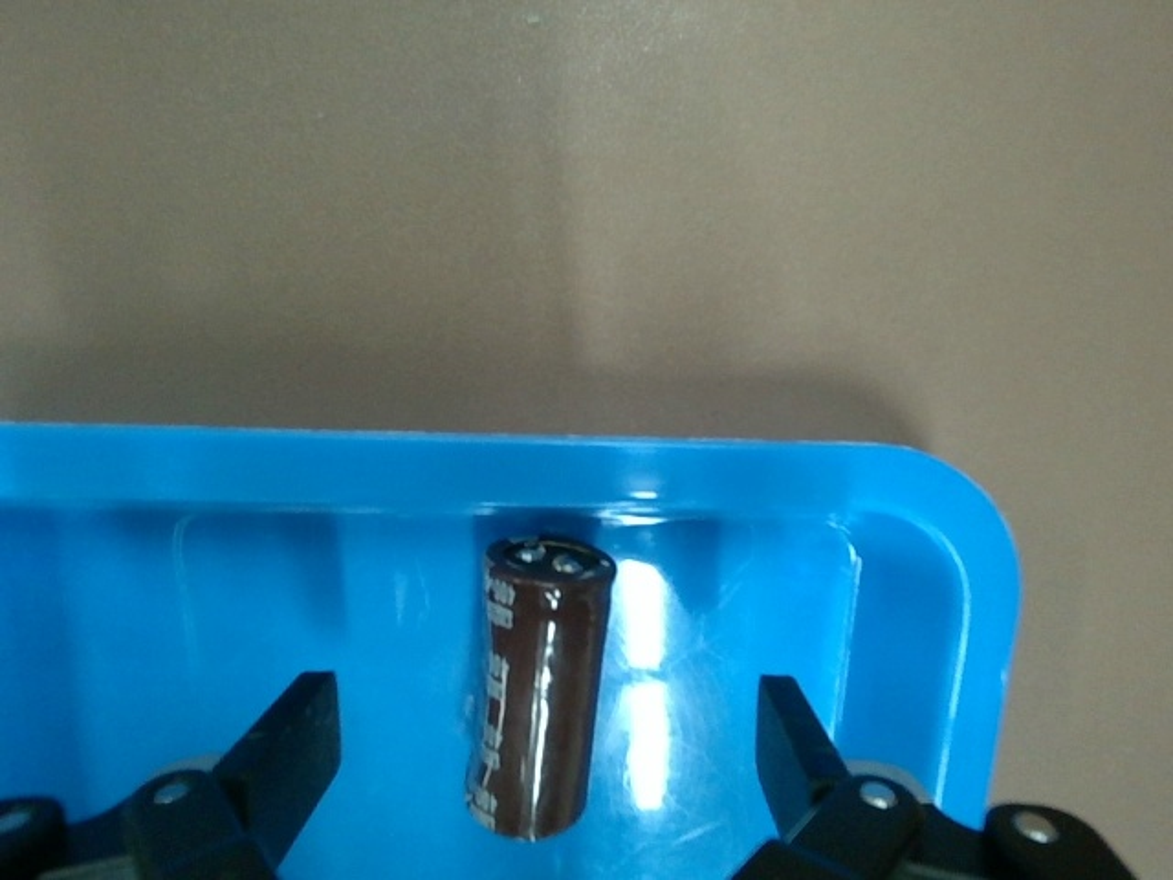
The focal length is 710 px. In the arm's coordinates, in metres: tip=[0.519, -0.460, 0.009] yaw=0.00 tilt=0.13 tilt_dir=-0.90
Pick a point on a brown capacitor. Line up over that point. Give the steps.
Brown capacitor: at (545, 736)
Going straight down, the gripper lands at: (547, 716)
Gap right in the picture ≈ -0.001 m
Gap up in the picture ≈ 0.003 m
Picture right, in the arm's axes = (cos(yaw), sin(yaw)) = (cos(0.00), sin(0.00)) = (1.000, 0.000)
Picture up, in the arm's axes = (-sin(yaw), cos(yaw)) = (0.000, 1.000)
Move = gap right × picture right + gap up × picture up = -0.001 × (1.000, 0.000) + 0.003 × (0.000, 1.000) = (-0.001, 0.003) m
New position = tip + move = (0.519, -0.460) + (-0.001, 0.003) = (0.518, -0.457) m
Length of the move = √((-0.001)² + 0.003²) = 0.003 m
Already lined up (within 0.02 m)? 0.003 < 0.02, so yes
